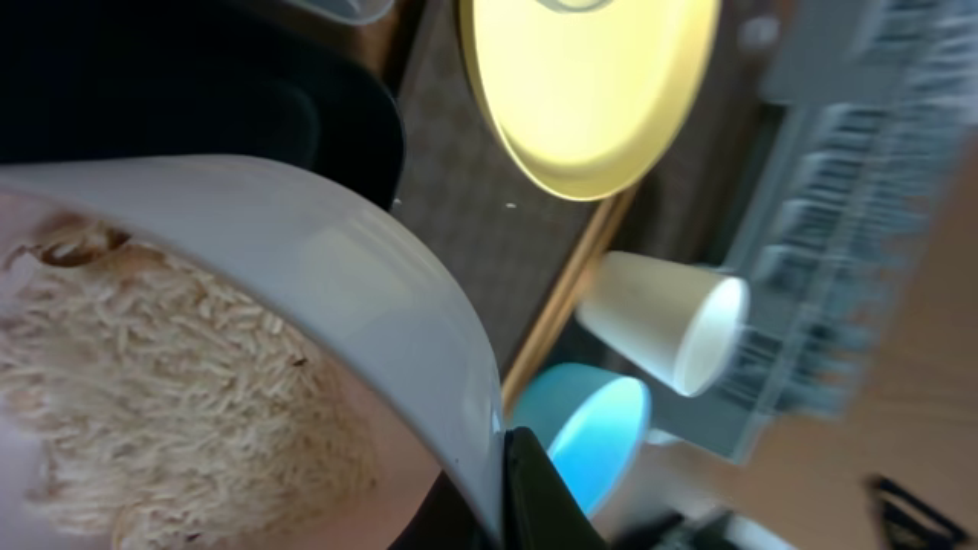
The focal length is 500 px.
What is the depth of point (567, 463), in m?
0.375
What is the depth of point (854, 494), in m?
0.898
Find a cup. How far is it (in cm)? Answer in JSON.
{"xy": [663, 307], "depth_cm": 28.1}
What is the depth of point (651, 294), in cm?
29.0
